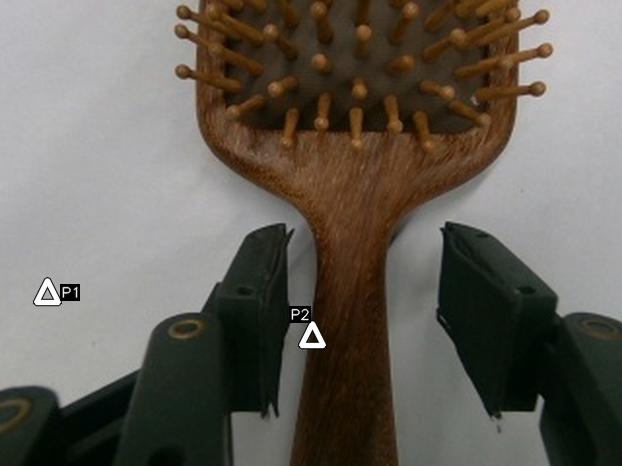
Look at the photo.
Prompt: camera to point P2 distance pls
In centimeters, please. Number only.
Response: 10.2

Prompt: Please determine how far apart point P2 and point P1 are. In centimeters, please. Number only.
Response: 7.7

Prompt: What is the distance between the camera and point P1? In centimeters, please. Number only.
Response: 12.1

